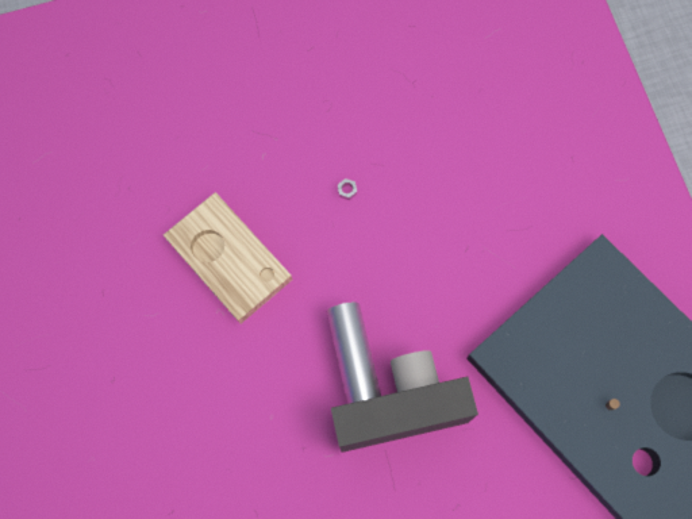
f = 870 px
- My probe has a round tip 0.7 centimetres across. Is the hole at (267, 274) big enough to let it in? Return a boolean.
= True
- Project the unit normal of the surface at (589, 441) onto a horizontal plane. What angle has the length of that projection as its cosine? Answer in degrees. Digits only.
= 90
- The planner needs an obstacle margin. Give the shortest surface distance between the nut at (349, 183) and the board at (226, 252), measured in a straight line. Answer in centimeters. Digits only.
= 6.6
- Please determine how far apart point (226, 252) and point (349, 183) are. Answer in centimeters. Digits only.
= 10.2
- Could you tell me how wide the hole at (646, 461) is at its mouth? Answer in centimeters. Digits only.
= 1.8
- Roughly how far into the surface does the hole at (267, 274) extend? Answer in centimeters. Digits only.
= 0.4
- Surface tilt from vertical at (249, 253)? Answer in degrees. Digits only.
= 90
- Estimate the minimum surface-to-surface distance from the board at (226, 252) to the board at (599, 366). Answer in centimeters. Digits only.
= 13.3
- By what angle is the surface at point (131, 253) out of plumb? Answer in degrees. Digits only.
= 90
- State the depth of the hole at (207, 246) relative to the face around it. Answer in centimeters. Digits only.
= 0.8
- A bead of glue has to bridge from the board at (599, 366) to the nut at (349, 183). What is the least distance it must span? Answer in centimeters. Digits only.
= 14.0
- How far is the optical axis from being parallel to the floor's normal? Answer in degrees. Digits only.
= 16
